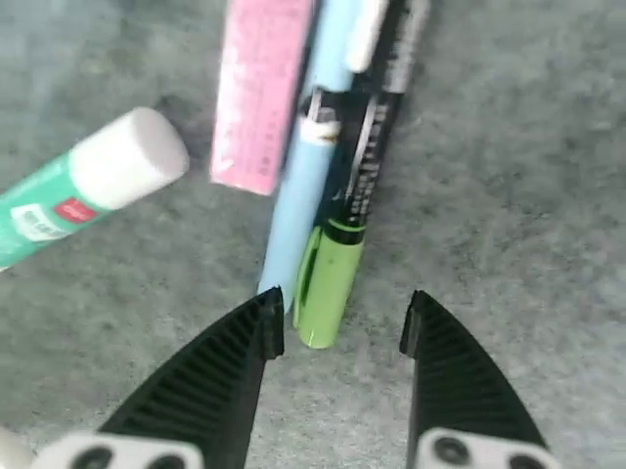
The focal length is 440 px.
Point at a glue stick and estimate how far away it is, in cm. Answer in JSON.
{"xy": [89, 187], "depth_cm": 11.5}
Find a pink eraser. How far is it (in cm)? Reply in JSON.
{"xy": [256, 93], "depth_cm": 10.1}
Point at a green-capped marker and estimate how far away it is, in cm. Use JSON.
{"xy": [337, 245], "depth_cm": 12.1}
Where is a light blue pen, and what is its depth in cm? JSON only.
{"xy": [304, 187], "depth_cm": 11.4}
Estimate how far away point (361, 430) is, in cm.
17.2
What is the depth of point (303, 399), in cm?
16.8
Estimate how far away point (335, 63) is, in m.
0.099
